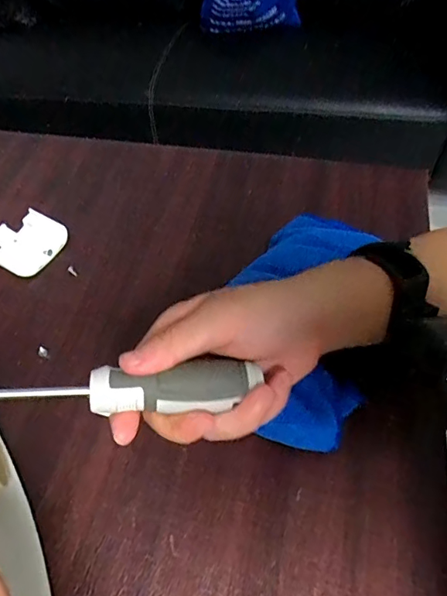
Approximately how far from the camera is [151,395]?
236mm

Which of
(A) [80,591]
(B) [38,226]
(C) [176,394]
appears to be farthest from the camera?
(B) [38,226]

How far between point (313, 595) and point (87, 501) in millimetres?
160

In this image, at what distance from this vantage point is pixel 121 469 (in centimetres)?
35.6

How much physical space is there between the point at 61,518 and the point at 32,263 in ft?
0.809

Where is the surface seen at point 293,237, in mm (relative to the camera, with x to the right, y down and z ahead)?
(62, -55, 434)

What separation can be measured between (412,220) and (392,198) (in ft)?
0.149

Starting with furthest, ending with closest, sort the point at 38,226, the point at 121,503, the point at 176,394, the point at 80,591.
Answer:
the point at 38,226
the point at 121,503
the point at 80,591
the point at 176,394

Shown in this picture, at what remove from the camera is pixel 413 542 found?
1.079ft

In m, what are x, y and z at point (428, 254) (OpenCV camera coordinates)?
(0.163, -0.036, 0.394)

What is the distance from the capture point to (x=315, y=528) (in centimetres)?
33.2

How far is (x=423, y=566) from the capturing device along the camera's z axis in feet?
1.052

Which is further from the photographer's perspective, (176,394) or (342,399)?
(342,399)

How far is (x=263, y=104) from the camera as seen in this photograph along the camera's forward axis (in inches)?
54.78

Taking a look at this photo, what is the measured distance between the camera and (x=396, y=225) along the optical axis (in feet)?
2.013

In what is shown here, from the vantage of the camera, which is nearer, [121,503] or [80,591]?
[80,591]

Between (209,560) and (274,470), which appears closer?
(209,560)

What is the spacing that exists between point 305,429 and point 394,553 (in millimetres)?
91

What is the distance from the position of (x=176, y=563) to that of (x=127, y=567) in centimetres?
3.2

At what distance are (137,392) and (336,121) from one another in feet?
4.119

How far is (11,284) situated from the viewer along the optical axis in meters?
0.460

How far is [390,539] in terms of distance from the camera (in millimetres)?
329

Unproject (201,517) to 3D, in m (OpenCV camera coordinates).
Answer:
(-0.016, 0.150, 0.336)
